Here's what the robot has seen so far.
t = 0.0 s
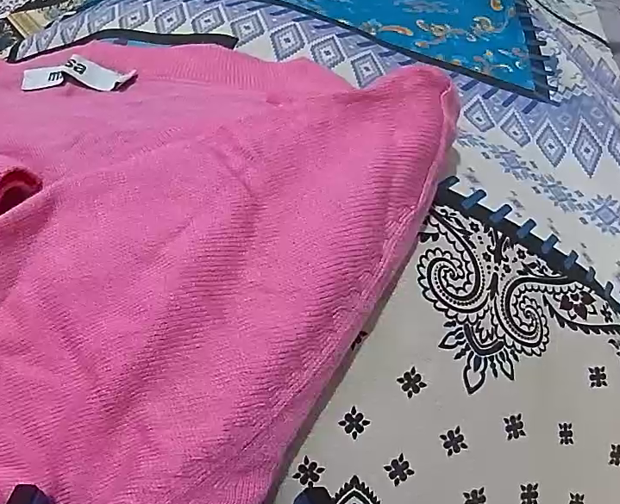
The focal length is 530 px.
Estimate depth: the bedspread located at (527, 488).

0.126 m.

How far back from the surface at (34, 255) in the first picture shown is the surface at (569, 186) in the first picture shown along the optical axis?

0.088 m.

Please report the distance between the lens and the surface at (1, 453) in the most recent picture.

0.099 m.

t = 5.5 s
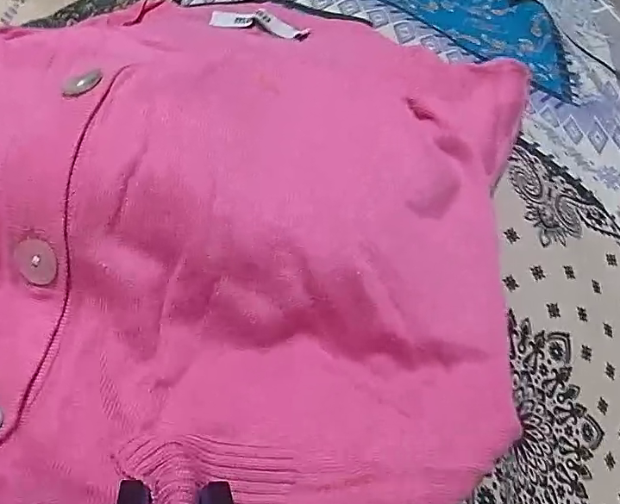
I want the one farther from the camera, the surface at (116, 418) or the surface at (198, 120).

The surface at (198, 120).

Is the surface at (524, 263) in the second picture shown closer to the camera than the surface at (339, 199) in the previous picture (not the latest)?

No.

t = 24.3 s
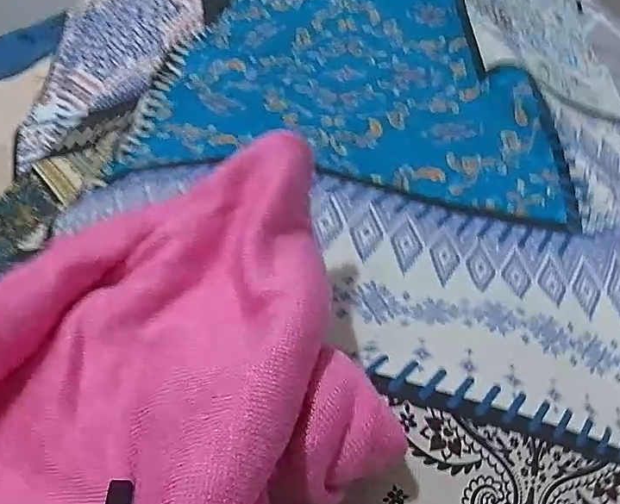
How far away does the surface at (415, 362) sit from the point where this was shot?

0.173 m.

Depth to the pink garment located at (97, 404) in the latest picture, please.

0.126 m.

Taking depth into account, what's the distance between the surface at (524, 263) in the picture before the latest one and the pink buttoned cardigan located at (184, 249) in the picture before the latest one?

0.147 m.

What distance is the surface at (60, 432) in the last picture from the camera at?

0.126 m.

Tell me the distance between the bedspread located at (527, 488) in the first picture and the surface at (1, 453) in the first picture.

0.135 m.

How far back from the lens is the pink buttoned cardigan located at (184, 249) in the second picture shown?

0.144 m.

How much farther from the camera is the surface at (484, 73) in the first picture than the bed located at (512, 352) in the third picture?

0.062 m.

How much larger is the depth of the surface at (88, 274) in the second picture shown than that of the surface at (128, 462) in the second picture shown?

0.028 m.

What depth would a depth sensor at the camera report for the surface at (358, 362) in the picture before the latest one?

0.150 m.

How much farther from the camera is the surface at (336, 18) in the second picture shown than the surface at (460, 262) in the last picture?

0.073 m.

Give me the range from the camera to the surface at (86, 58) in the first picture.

0.201 m.

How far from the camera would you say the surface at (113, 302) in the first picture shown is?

0.111 m.

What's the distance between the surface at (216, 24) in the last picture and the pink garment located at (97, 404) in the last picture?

0.375 m.

